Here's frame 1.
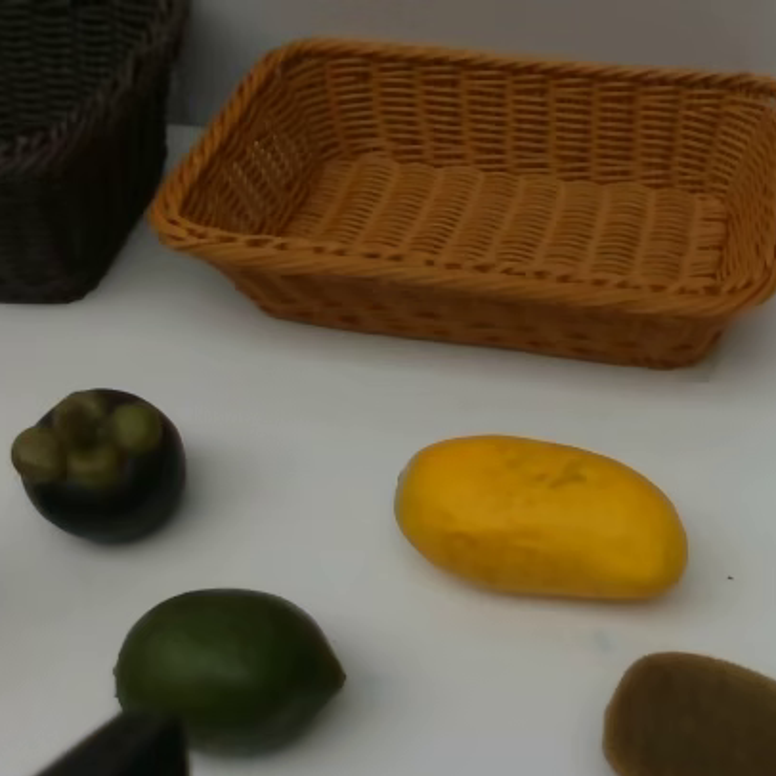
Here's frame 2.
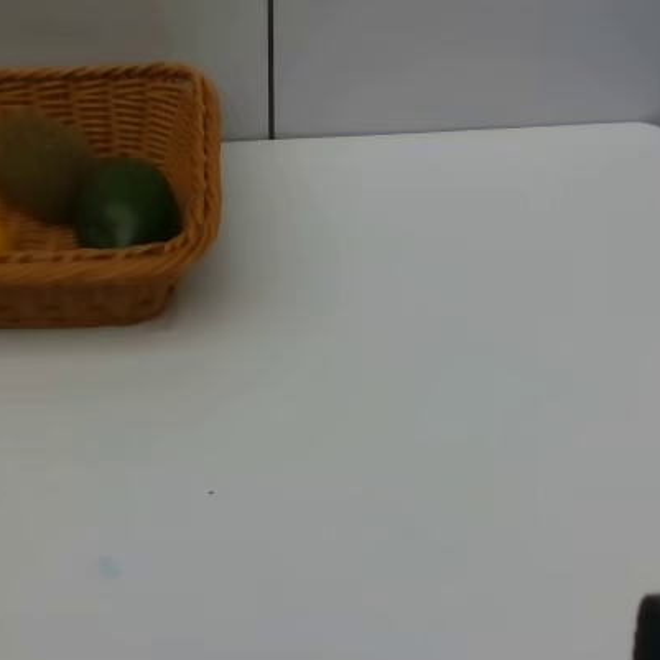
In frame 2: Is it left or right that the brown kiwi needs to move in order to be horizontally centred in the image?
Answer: right
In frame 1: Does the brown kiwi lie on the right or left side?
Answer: right
